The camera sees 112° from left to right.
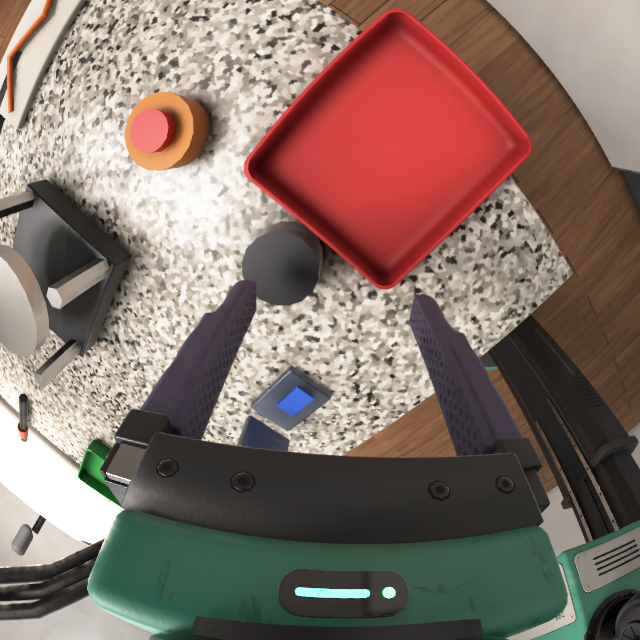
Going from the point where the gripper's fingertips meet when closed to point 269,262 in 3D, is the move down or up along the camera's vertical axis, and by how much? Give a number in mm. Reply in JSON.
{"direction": "up", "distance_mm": 25}

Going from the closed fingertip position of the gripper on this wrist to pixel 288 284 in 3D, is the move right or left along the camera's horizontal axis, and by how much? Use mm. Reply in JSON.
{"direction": "left", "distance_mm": 27}

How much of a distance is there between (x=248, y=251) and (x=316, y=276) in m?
0.043

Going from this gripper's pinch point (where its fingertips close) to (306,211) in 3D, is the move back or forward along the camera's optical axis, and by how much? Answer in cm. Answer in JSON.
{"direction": "forward", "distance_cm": 3.3}

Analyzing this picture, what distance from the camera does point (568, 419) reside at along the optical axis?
50.2 centimetres

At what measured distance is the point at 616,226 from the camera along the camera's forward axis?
96.6cm

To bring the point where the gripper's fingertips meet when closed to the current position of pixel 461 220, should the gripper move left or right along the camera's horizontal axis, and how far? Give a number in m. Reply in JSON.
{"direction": "right", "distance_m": 0.077}

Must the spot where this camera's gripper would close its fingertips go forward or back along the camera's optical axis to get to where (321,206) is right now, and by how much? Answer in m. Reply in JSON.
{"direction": "forward", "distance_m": 0.034}

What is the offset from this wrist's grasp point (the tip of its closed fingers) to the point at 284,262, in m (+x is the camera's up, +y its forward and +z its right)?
(0.025, 0.024, -0.029)

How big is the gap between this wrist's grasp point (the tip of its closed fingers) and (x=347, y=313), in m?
0.074

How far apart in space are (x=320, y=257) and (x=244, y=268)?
4.8cm

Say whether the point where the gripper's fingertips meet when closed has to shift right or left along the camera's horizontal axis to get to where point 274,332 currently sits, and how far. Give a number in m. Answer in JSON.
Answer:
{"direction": "left", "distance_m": 0.043}

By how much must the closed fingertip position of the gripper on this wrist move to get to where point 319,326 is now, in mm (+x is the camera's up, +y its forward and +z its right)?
(-14, 80, -8)

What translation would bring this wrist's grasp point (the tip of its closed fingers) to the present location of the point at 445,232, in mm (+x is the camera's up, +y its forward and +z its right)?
(43, 15, 68)

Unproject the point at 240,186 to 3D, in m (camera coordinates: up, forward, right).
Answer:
(0.089, 0.201, -0.053)

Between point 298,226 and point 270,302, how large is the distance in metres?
0.052

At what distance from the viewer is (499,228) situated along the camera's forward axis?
7.85 inches

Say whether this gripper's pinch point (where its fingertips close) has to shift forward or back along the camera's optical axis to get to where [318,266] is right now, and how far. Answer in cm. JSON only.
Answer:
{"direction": "forward", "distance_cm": 2.3}

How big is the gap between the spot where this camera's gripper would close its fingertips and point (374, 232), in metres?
0.068

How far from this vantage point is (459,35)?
28.98 inches
